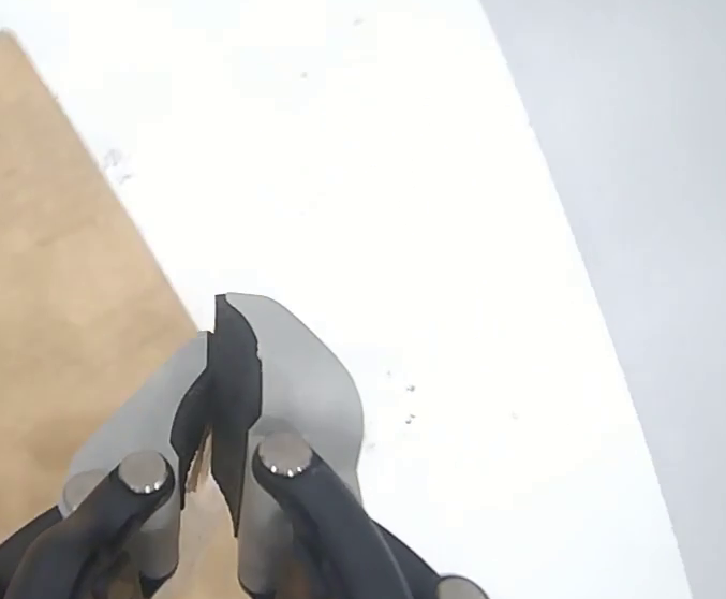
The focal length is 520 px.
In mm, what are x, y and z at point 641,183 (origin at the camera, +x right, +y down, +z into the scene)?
(559, -234, 1234)

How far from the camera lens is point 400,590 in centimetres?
6.9

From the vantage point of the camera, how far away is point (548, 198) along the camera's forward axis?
1.324 feet

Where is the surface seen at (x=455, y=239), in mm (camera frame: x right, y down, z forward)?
(58, -39, 380)

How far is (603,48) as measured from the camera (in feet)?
4.017

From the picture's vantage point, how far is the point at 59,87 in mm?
304

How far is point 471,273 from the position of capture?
0.382 metres

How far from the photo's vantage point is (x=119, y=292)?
0.157 meters

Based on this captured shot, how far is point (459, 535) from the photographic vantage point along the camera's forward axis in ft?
1.198

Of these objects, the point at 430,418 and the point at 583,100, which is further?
the point at 583,100

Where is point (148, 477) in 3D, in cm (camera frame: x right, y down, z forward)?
(-3.4, 2.9, 7.5)

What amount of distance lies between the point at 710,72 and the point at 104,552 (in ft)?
5.120

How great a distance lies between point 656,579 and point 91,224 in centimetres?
45.4

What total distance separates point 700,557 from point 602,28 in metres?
1.146

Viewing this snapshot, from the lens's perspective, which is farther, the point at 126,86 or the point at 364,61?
the point at 364,61

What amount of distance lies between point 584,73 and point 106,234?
1.249m

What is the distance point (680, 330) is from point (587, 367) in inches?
38.65

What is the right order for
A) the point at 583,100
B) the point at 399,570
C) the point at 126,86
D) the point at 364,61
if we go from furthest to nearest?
the point at 583,100 → the point at 364,61 → the point at 126,86 → the point at 399,570

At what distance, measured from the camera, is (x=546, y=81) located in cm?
117.4

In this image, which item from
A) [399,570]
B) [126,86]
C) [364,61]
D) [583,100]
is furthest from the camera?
[583,100]

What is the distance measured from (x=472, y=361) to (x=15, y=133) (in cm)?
30.9

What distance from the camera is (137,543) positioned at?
0.072 meters

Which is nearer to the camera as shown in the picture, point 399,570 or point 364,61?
point 399,570
